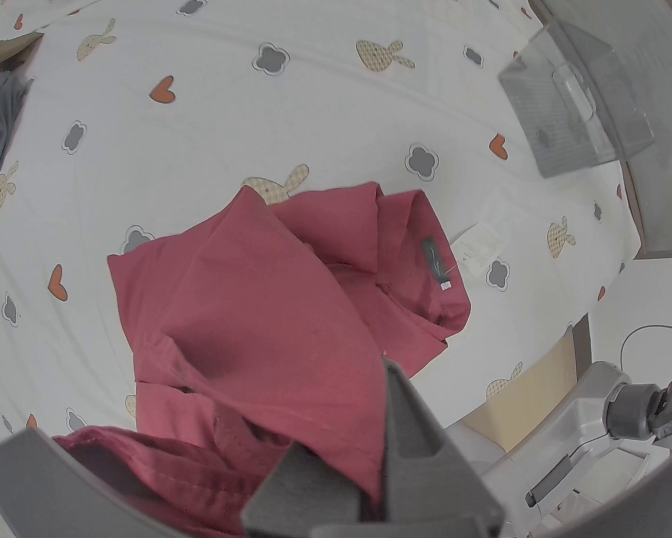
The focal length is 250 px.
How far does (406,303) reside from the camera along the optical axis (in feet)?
0.859

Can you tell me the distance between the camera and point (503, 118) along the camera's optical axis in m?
0.296

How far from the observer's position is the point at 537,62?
210 millimetres

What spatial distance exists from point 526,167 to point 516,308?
22.6 cm

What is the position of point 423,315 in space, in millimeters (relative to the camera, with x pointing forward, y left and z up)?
(263, -95, -53)

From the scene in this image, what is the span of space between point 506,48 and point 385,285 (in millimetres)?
528

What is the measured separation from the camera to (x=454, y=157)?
0.284m

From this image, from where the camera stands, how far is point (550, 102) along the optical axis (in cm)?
23.1

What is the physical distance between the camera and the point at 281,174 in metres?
0.255

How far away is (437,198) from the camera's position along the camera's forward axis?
28.1cm

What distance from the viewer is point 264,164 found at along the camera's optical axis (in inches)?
9.90

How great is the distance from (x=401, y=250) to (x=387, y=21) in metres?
0.361

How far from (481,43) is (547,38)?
15.4 cm

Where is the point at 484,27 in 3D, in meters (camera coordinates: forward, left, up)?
(0.289, -0.282, 0.471)

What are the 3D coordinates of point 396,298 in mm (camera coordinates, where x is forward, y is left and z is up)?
(260, -64, -32)

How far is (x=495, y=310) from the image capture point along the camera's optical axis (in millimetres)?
299

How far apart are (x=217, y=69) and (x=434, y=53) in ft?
1.047

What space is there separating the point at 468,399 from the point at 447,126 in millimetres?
383
